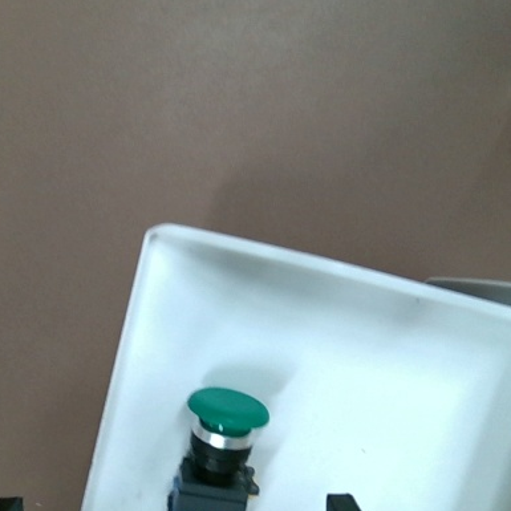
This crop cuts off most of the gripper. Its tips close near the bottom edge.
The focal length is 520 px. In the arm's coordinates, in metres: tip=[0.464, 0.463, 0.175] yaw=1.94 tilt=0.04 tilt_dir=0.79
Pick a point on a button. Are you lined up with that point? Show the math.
Button: pixel (217, 475)
Spot straight below the gripper: (181, 411)
Offset right in the image ≈ 0.016 m
Offset up in the image ≈ -0.022 m
Image right, in the arm's axes = (cos(yaw), sin(yaw)) = (cos(1.94), sin(1.94)) = (-0.361, 0.933)
Image up, in the arm's axes = (-sin(yaw), cos(yaw)) = (-0.933, -0.361)
Move = offset right × image right + offset up × image up = 0.016 × (-0.361, 0.933) + (-0.022) × (-0.933, -0.361) = (0.015, 0.023) m
New position = tip + move = (0.464, 0.463) + (0.015, 0.023) = (0.479, 0.486) m
Length of the move = √(0.015² + 0.023²) = 0.027 m
Lined up (within 0.02 m)? 0.027 ≥ 0.02, so no
